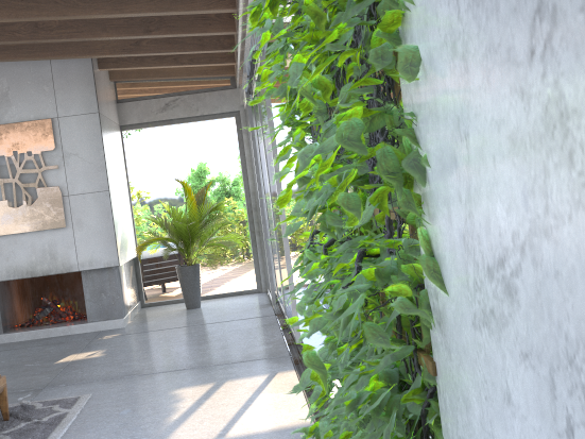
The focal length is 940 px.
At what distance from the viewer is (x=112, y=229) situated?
1159cm

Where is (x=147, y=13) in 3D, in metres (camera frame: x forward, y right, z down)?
(8.64, -1.34, -1.89)

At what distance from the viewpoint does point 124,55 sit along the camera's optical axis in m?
11.0

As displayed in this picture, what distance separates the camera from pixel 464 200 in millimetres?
1052

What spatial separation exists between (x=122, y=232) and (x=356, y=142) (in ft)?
37.0

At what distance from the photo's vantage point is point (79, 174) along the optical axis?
37.9 ft

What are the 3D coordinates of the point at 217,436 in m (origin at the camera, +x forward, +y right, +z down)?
(5.66, -0.46, 1.31)

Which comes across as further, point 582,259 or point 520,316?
point 520,316

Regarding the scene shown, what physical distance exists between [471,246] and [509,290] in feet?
0.43

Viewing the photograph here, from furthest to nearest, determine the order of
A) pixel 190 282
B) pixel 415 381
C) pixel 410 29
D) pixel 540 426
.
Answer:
1. pixel 190 282
2. pixel 415 381
3. pixel 410 29
4. pixel 540 426

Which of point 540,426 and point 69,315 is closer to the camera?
point 540,426

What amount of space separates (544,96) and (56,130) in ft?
36.9

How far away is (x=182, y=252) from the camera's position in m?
12.7

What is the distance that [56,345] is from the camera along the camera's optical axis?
10678 millimetres

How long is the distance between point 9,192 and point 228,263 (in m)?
3.61

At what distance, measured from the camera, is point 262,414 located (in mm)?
6101

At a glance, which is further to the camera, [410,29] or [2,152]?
[2,152]

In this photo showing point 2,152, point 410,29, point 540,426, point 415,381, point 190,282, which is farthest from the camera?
point 190,282

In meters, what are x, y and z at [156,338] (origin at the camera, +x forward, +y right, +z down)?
(10.29, -1.50, 1.31)

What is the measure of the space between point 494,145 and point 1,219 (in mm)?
11207

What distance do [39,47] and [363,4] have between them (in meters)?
10.2

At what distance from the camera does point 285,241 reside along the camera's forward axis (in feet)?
28.5

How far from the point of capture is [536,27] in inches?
29.6
